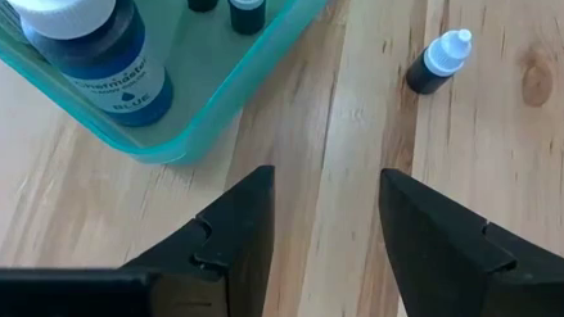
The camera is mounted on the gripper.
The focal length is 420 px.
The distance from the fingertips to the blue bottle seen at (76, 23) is 90 millimeters.
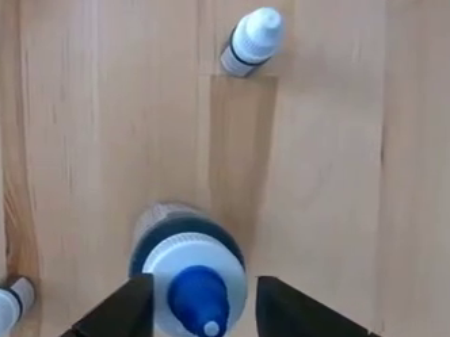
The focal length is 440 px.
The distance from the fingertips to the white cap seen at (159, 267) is 16 millimeters.
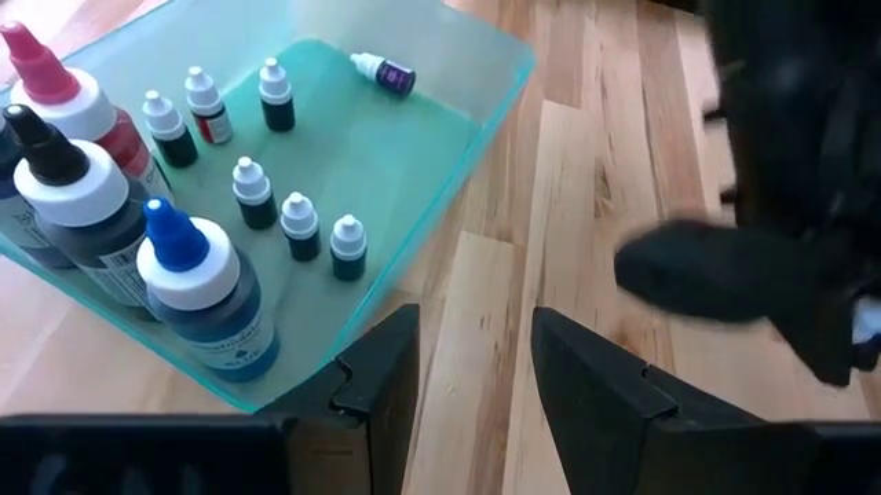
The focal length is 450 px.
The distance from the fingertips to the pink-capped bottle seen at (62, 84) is 175 millimeters.
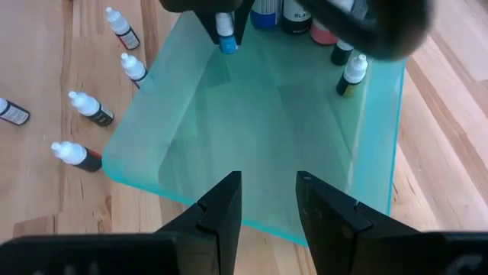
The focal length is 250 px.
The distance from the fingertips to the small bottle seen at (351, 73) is 160 millimeters.
